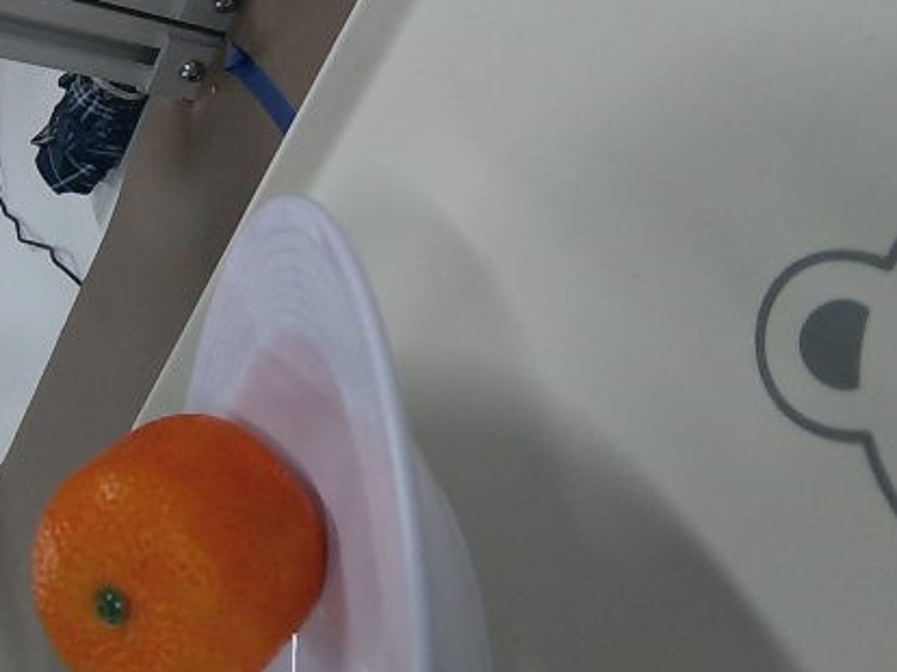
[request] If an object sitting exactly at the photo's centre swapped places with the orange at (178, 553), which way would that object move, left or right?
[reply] Left.
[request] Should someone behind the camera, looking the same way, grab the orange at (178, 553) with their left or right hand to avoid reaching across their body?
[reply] Left.
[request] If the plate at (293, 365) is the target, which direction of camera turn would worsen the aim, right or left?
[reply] Right.
